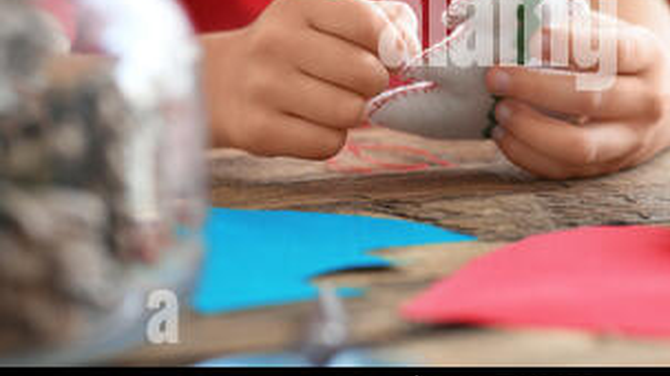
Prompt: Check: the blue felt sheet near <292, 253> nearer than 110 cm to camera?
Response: yes

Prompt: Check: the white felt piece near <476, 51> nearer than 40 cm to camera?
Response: no

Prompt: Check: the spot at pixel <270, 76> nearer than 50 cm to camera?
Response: no

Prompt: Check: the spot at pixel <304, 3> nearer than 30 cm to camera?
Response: no

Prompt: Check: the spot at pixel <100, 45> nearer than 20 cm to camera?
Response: no

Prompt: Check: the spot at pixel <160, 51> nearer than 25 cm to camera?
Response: no

